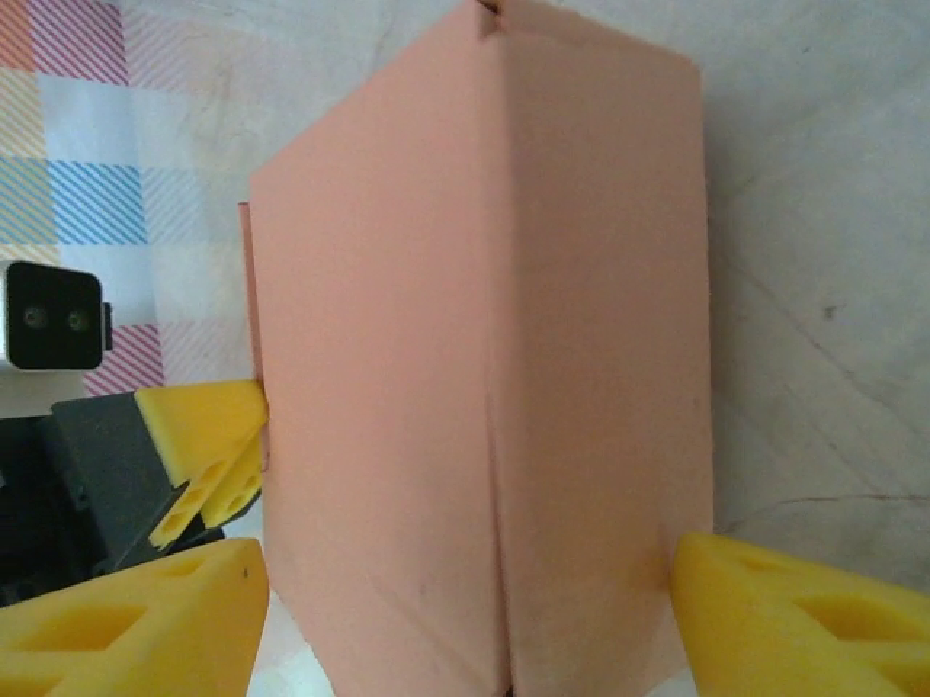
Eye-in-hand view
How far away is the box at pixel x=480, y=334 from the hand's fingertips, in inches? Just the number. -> 1.6
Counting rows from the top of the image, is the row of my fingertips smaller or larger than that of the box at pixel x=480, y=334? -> larger
